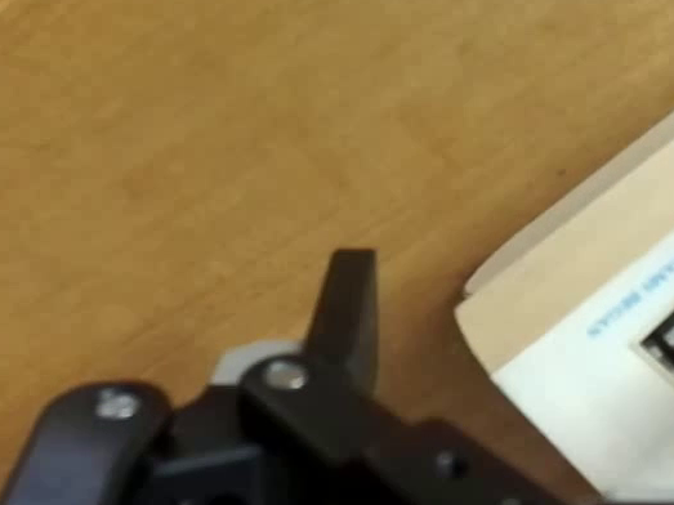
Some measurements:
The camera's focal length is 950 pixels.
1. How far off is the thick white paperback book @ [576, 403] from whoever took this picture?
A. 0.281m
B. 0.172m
B
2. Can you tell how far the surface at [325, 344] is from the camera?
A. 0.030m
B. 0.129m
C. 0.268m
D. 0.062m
B
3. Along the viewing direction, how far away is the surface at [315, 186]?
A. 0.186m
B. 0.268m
A
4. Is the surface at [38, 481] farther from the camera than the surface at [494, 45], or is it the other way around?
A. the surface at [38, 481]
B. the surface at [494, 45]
B
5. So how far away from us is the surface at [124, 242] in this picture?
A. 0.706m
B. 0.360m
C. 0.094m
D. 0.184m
D
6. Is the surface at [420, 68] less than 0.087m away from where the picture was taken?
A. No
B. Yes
A
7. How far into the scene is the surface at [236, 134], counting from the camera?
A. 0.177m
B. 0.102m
A
